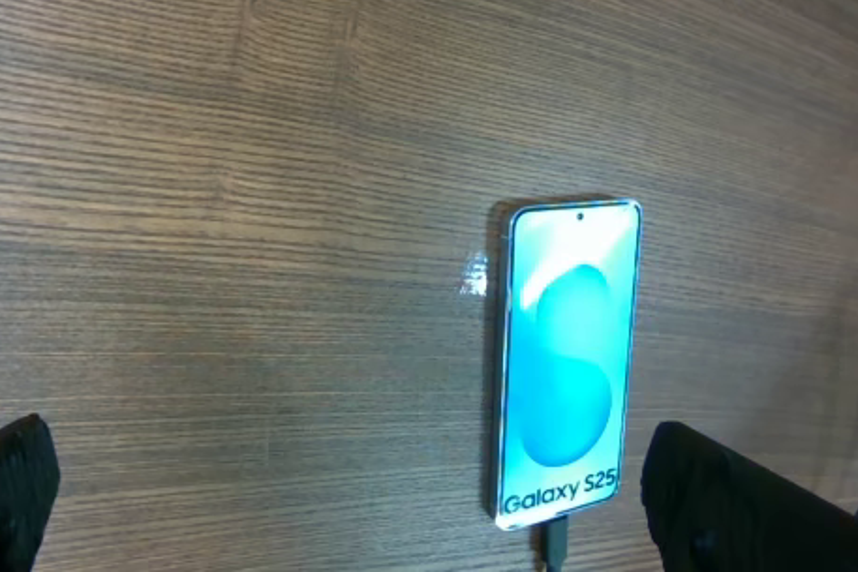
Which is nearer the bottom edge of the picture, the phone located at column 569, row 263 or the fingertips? The fingertips.
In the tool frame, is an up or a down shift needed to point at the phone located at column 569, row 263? Down.
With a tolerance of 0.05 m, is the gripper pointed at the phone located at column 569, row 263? No.
